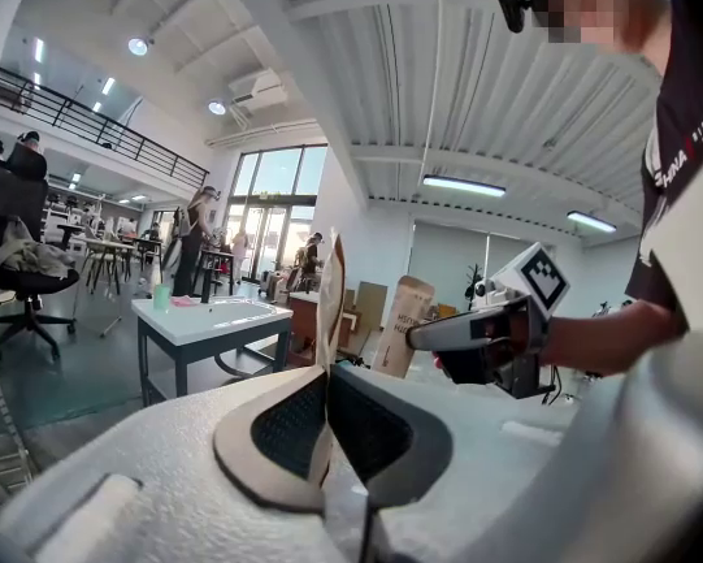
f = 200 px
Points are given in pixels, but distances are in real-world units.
| d(the spot at pixel <393, 233>, the spot at pixel <485, 202>) | 2.03 meters |
| depth at the spot at pixel <274, 368> | 1.12 meters |
| closest to lens, the spot at pixel <417, 308> or the spot at pixel <485, 202> | the spot at pixel <417, 308> |
| Euclidean the spot at pixel <386, 364>–the spot at pixel <150, 293> | 3.22 meters |
| camera-nearest of the spot at pixel <150, 293> and the spot at pixel <386, 364> | the spot at pixel <386, 364> |
| depth to the spot at pixel <300, 169> | 5.08 meters |
| sensor-to-spot at pixel <393, 233> distance | 4.27 meters |
